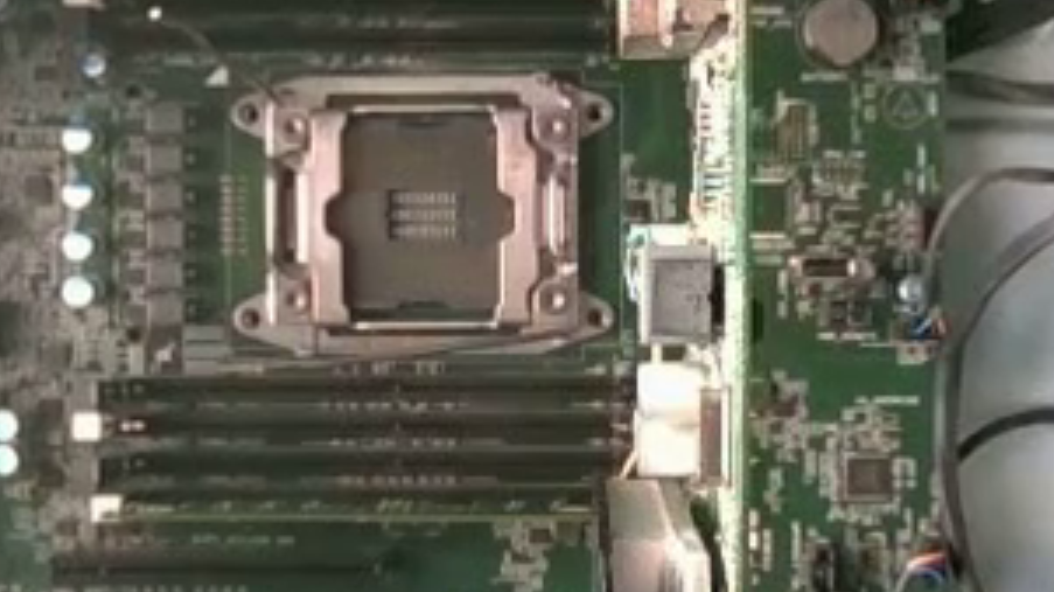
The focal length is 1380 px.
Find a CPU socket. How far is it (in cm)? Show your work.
Location: (418, 190)
Edge pixels: (267, 215), (576, 215)
Size in pixels = 576 − 267 = 309 px
Actual size ≈ 8.3 cm
Depth = focal length × actual size ÷ size in pixels = 1380 × 8.3 ÷ 309 = 37.1 cm
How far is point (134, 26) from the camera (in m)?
0.371
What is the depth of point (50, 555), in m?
0.375
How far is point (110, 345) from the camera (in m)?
0.375
